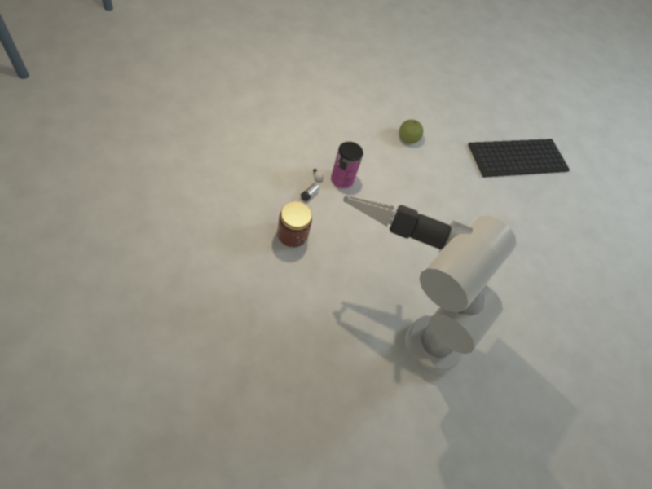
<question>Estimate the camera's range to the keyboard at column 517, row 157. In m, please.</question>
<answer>The keyboard at column 517, row 157 has a depth from the camera of 1.41m.</answer>
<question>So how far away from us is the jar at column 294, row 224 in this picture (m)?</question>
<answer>The distance from the camera to the jar at column 294, row 224 is 1.06m.</answer>
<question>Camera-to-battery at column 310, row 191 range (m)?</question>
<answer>Looking through the camera, the battery at column 310, row 191 is about 1.20m away.</answer>
